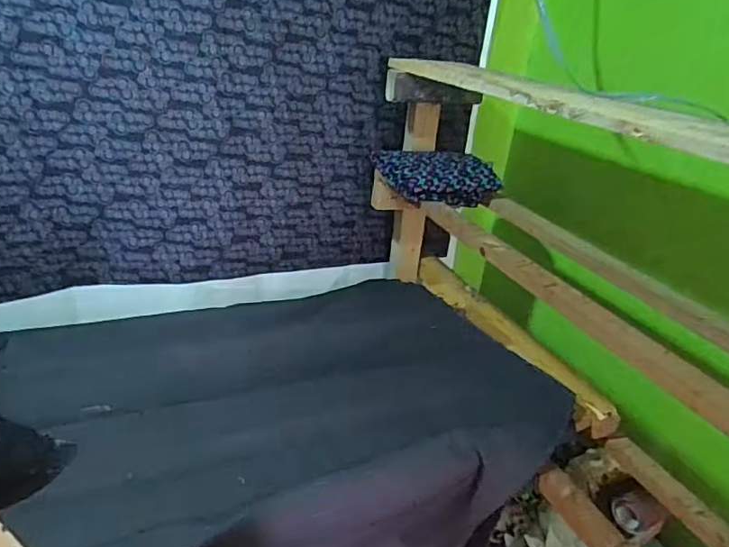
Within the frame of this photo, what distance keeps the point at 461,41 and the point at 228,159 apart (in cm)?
53.1

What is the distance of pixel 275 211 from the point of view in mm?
1109

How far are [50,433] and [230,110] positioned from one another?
610 millimetres

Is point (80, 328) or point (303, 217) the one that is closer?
point (80, 328)

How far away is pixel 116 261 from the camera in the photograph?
40.75 inches

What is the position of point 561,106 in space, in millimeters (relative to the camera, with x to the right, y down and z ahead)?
(239, -202, 656)

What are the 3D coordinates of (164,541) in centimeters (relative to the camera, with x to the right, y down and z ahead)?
(-21.2, 28.3, 56.6)

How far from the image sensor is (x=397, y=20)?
104.3cm

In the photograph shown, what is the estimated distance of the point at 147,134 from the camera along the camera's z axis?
951 mm

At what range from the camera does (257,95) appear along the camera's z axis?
996 mm

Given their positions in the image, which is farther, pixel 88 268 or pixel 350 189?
pixel 350 189

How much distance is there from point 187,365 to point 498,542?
23.20 inches

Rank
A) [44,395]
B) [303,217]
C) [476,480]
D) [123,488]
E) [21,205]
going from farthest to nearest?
1. [303,217]
2. [21,205]
3. [44,395]
4. [476,480]
5. [123,488]

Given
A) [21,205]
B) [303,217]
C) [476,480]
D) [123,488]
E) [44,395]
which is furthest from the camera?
[303,217]

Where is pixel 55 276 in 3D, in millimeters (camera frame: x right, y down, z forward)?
(-581, 5, 1000)

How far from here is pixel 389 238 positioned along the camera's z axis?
1.255m

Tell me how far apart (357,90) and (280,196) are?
0.853ft

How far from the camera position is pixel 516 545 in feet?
2.823

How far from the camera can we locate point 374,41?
3.413 ft

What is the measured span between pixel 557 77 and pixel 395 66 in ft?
1.235

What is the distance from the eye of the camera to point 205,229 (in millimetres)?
1065

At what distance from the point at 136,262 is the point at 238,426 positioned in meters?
0.486

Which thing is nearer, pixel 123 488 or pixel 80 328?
pixel 123 488
